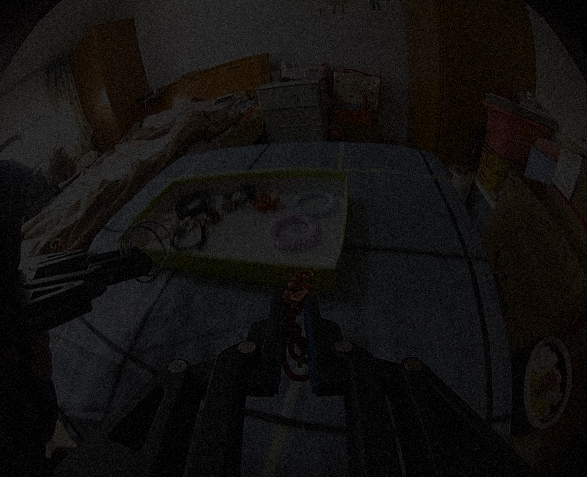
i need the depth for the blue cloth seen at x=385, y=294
about 17.6 cm

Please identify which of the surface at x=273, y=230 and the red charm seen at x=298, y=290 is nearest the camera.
the red charm seen at x=298, y=290

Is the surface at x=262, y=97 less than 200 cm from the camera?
yes

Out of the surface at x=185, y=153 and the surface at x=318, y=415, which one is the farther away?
the surface at x=185, y=153

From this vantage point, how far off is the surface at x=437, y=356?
about 12.8 cm

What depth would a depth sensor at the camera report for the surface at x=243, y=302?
about 19.1 cm

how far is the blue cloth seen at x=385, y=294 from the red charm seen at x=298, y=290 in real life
about 8.9 cm

